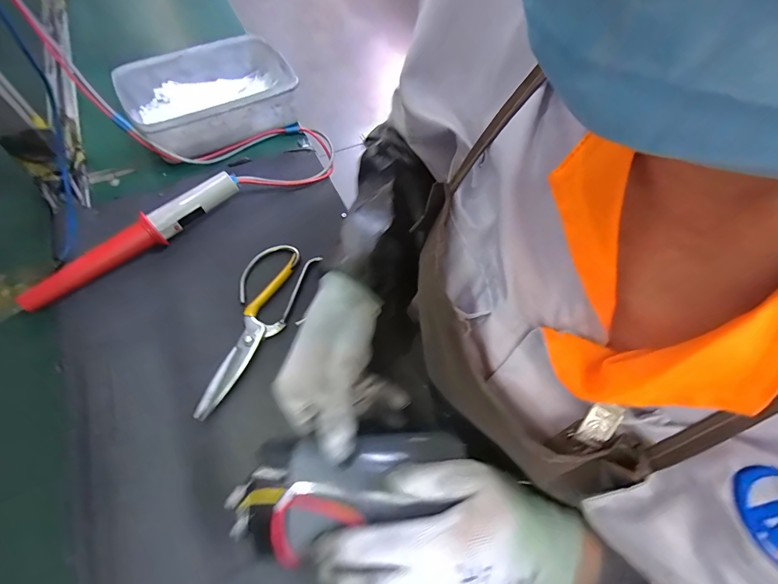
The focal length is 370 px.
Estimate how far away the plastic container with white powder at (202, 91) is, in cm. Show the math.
Edges: (119, 101), (284, 59)
Real size: about 24.8 cm
Size in the image = sqrt((284 - 119)^2 + (101 - 59)^2) = 170 px
Distance = focal length * real size / size in the image = 370 * 24.8 / 170 = 54.0 cm
